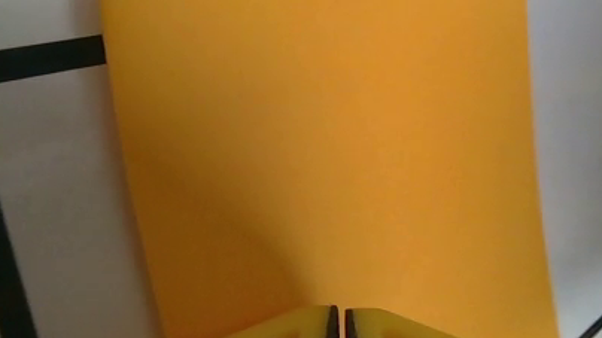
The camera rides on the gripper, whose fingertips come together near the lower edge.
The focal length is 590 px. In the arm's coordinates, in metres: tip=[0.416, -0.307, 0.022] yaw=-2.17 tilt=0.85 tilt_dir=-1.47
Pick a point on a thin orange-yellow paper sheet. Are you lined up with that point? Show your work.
Thin orange-yellow paper sheet: at (325, 122)
Where the gripper would land if lowered vertically: (302, 319)
Error right in the picture ≈ 0.004 m
Error up in the picture ≈ 0.034 m
Picture right, in the arm's axes = (cos(yaw), sin(yaw)) = (cos(-2.17), sin(-2.17)) = (-0.564, -0.826)
Picture up, in the arm's axes = (-sin(yaw), cos(yaw)) = (0.826, -0.564)
Move = error right * picture right + error up * picture up = 0.004 * (-0.564, -0.826) + 0.034 * (0.826, -0.564) = (0.026, -0.022) m
Target = tip + move = (0.416, -0.307) + (0.026, -0.022) = (0.442, -0.329) m
Length of the move = sqrt(0.026^2 + (-0.022)^2) = 0.034 m
Lined up (within 0.02 m)? 0.034 >= 0.02, so no
